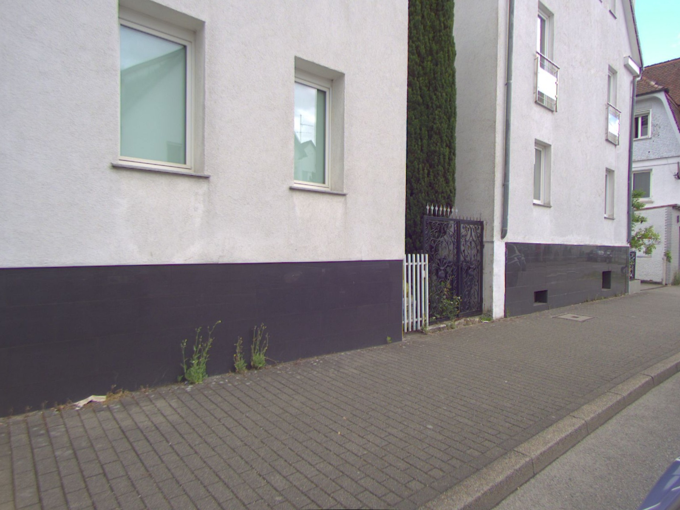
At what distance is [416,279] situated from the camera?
21.8ft

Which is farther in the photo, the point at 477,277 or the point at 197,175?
the point at 477,277

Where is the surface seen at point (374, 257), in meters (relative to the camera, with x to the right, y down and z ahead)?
(0.48, 0.03, 5.80)

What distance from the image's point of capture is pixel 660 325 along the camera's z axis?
7.90m

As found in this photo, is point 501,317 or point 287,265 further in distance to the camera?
point 501,317

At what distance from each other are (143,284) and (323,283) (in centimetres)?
205

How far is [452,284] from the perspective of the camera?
24.8 ft

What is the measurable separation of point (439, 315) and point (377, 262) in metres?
2.04

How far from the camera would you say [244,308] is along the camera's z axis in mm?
4495

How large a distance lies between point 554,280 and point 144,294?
29.7 feet

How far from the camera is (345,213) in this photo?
5435mm

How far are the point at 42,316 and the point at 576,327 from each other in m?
7.75

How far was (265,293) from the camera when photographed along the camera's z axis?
468cm

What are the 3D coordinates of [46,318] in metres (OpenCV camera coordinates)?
(-2.33, 0.49, 3.43)

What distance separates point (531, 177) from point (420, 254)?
396cm

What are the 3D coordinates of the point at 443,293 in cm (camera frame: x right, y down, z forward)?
(181, 64, 731)

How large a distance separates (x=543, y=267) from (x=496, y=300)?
210 centimetres

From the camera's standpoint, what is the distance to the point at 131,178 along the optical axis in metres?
3.81

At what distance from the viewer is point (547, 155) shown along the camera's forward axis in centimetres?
970

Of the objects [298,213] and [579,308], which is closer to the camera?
[298,213]

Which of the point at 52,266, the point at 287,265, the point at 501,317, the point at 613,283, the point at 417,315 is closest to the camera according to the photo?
the point at 52,266

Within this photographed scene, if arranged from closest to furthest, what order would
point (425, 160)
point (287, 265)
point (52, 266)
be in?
point (52, 266), point (287, 265), point (425, 160)

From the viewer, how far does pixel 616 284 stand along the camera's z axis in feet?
41.8
